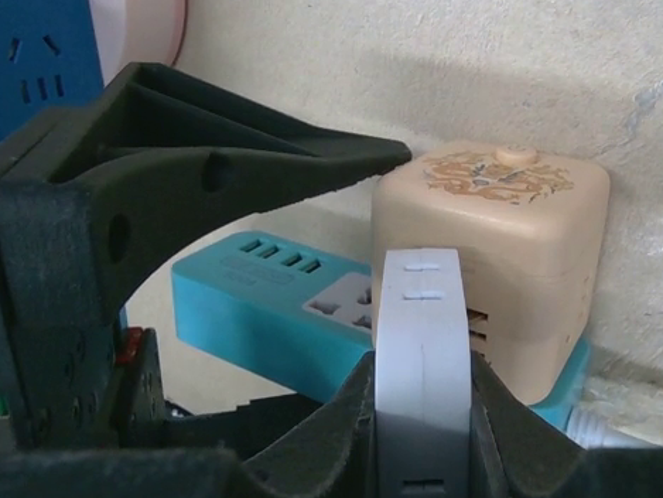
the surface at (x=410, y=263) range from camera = 135 millimeters.
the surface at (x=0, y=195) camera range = 92 millimeters.
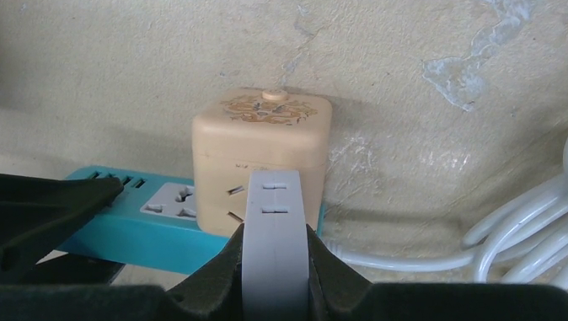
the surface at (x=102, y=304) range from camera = 34 millimeters.
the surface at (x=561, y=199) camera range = 156 millimeters.
